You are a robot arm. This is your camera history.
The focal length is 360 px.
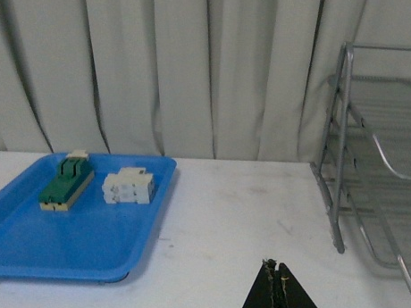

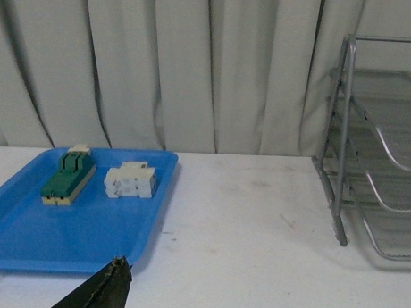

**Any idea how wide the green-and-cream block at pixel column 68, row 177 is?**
Around 5.3 cm, I'd say.

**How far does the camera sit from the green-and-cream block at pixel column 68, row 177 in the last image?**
Roughly 58.8 cm.

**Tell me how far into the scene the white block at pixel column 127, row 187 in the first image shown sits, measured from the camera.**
Approximately 57.9 cm.

